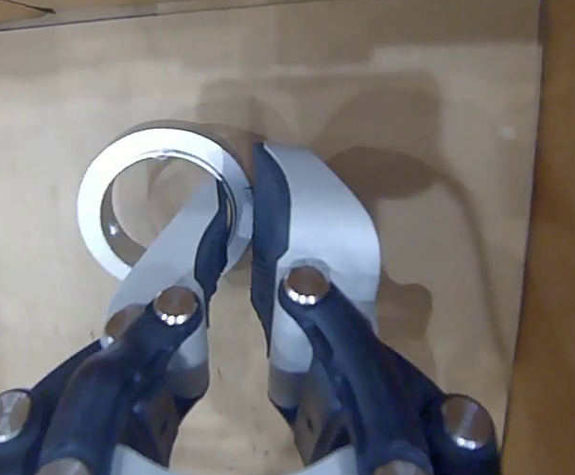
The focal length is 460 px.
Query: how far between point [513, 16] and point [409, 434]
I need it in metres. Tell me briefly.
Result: distance from point [513, 16] to point [409, 434] is roughly 0.110 metres
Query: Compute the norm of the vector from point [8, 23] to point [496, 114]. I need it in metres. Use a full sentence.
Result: The vector from point [8, 23] to point [496, 114] has a length of 0.151 metres.
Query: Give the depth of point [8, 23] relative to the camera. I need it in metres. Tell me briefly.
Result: The camera's distance to point [8, 23] comes out to 0.128 metres.
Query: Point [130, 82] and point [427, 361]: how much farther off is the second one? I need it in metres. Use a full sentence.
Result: Taking point [130, 82] as the reference, point [427, 361] is farther away by 0.025 metres.
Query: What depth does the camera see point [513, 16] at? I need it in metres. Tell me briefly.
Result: Measured from the camera, point [513, 16] is 0.118 metres away.
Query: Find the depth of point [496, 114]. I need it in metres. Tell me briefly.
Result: Measured from the camera, point [496, 114] is 0.128 metres away.
